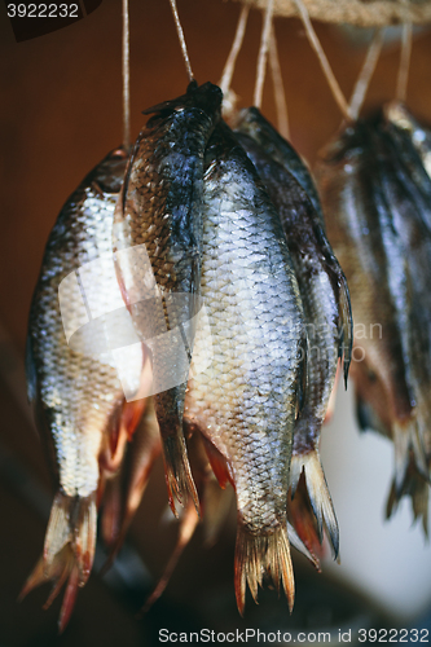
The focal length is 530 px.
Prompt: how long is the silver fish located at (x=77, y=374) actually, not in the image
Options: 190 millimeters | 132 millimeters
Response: 190 millimeters

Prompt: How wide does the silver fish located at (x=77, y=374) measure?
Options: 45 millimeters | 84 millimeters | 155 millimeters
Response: 45 millimeters

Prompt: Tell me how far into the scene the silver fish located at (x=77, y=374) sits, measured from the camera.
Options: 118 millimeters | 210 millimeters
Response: 210 millimeters

